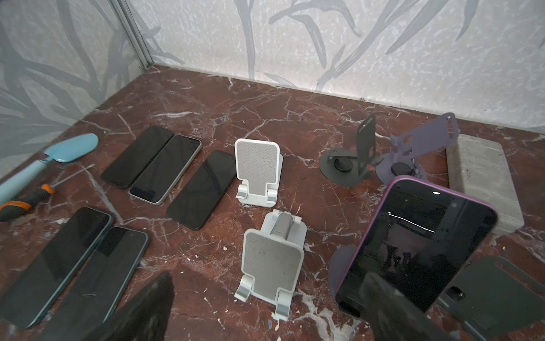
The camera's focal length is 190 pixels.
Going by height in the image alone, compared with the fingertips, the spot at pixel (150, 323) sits lower.
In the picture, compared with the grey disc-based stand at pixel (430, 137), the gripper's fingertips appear lower.
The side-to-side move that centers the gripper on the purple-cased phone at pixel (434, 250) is 13.5 cm right.
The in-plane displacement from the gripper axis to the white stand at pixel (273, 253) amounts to 0.6 cm right and 7.3 cm down.
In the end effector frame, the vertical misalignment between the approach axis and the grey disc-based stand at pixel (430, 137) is 0.6 cm up.
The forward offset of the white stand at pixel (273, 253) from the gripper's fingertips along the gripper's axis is 8.1 cm.
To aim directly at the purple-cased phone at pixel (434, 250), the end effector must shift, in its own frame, down.
